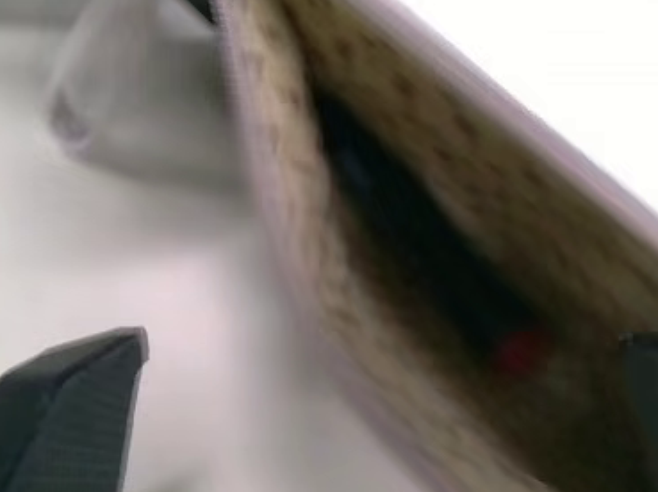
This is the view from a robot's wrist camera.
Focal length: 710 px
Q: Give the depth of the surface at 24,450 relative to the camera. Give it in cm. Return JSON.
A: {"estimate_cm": 6.2}
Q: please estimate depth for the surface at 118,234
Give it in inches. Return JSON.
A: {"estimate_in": 6.5}
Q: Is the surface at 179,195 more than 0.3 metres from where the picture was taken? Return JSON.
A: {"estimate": false}
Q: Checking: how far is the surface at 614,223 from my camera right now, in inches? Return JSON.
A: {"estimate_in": 3.5}
